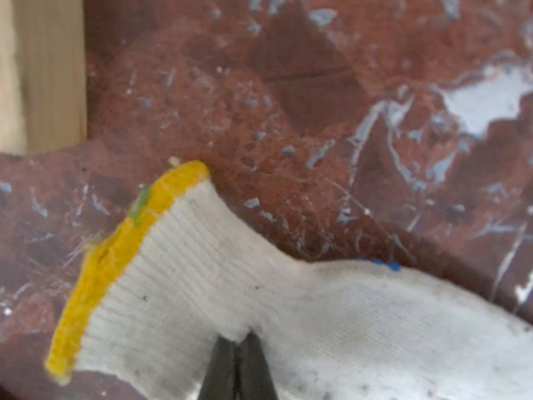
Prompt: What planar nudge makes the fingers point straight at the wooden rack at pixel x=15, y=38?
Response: 4.6 cm left, then 8.6 cm up.

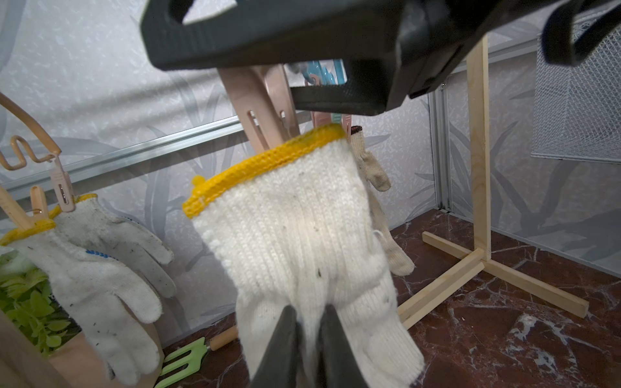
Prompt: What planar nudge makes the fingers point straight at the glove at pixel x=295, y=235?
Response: 0.6 cm left, then 3.1 cm up.

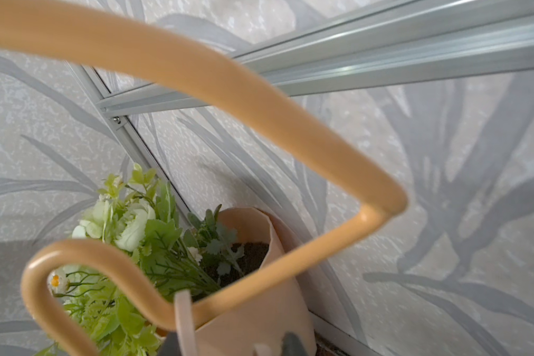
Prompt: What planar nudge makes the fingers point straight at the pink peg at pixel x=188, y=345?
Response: 1.0 cm left, then 1.1 cm up.

